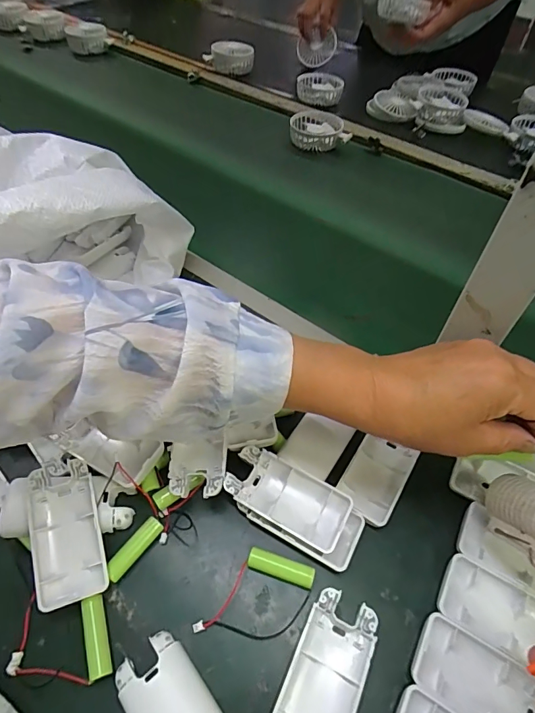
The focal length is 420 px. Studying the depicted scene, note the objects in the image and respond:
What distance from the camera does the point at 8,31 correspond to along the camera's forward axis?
0.89 m

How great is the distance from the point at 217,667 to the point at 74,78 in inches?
39.49

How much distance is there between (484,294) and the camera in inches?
10.71

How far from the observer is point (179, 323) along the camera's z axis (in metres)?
0.24

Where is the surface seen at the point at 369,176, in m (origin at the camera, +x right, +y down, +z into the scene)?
(0.168, -0.294, 0.680)

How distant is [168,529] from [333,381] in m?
0.19

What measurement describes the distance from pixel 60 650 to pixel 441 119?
2.994ft

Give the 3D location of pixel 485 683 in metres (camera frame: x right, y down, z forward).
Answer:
(0.143, 0.213, 0.271)

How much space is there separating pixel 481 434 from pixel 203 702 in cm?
24.0

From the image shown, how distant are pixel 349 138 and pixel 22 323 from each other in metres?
0.67

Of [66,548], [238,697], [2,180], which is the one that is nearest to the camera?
[238,697]

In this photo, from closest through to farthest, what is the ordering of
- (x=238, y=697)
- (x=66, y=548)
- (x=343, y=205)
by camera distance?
(x=238, y=697) < (x=66, y=548) < (x=343, y=205)

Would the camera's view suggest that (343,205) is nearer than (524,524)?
No

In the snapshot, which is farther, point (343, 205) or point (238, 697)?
point (343, 205)

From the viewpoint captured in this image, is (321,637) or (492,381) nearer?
(492,381)

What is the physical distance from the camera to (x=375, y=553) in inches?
12.54

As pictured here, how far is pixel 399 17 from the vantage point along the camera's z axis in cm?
75.2

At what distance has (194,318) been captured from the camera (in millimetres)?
240

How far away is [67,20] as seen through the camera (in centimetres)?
89.6

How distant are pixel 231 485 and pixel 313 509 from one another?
6.6 cm

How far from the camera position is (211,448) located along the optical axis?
0.35 m

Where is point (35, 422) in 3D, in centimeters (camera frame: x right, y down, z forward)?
(-14.2, 4.1, 25.4)

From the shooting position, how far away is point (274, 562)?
1.006 ft
